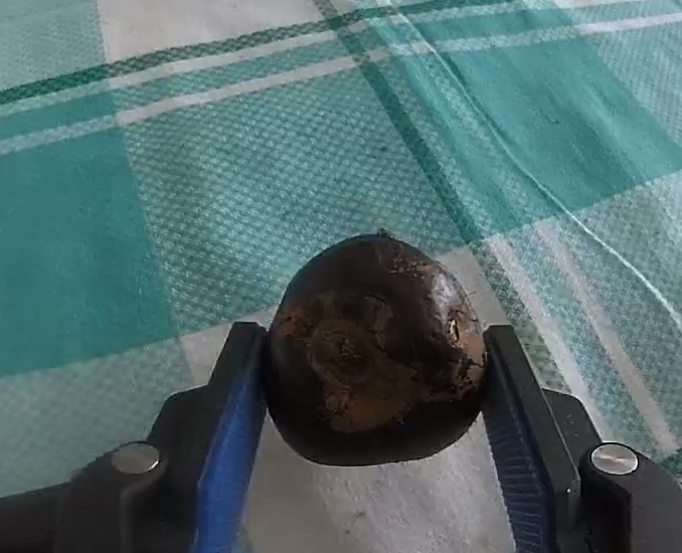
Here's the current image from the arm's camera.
The z-distance from the camera to pixel (395, 52) is 19.8 centimeters.
Pixel (395, 52) and pixel (152, 361) are 12.8 centimeters apart.
Pixel (159, 200) is more remote from the camera than pixel (390, 264) by 5.8 centimeters.
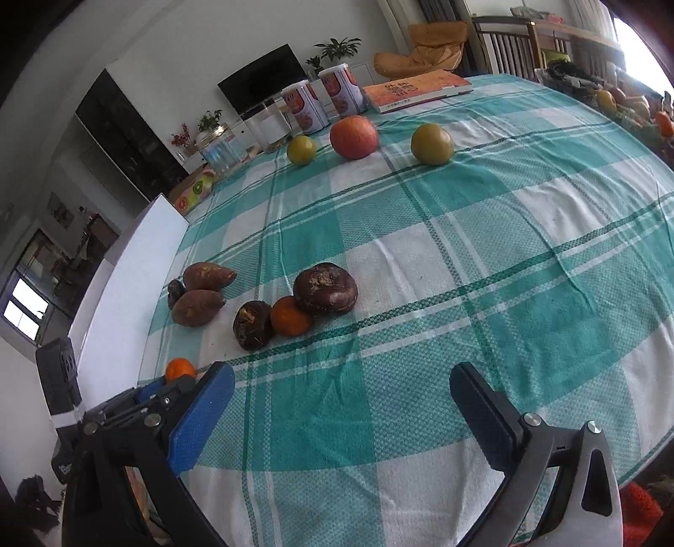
The z-distance from the camera to pixel (174, 364) is 21.4 centimeters.
Pixel (363, 288) and pixel (531, 301) are 12.7 centimeters apart.
Pixel (363, 288) is more remote from the camera than pixel (531, 301) by 6.5 centimeters.
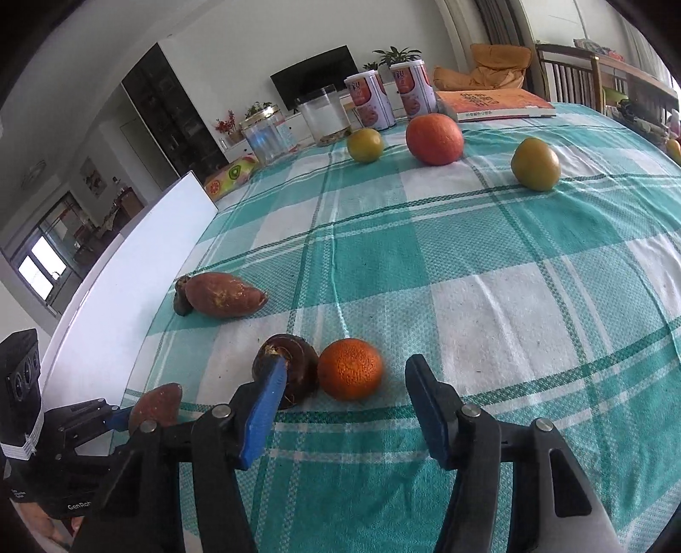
The z-distance from the camera to pixel (550, 194) is 16.7 centimeters.
Pixel (337, 432) and pixel (332, 397) are 1.9 centimeters apart.
Pixel (378, 320) is more remote from the camera than pixel (403, 505) by 7.2 centimeters.
